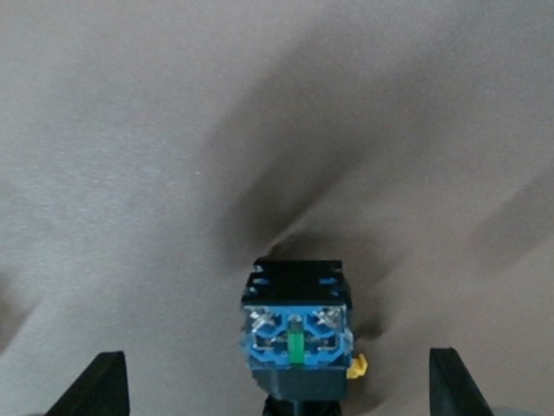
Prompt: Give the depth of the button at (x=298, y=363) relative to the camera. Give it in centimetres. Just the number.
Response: 16.9

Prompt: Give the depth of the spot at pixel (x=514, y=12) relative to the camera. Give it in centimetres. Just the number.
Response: 14.6

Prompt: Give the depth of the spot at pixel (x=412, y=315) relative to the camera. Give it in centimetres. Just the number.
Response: 19.3

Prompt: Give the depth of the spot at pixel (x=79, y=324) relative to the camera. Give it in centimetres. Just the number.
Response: 21.0

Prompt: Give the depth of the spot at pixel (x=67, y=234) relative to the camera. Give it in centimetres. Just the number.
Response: 19.4

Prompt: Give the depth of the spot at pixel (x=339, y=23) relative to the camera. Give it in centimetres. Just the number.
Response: 15.3

